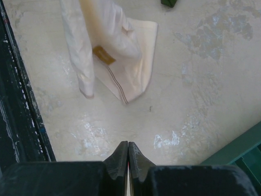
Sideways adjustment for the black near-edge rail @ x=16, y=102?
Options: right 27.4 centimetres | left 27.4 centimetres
left 27.4 centimetres
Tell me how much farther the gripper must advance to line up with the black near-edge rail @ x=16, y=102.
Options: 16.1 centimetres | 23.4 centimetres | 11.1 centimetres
23.4 centimetres
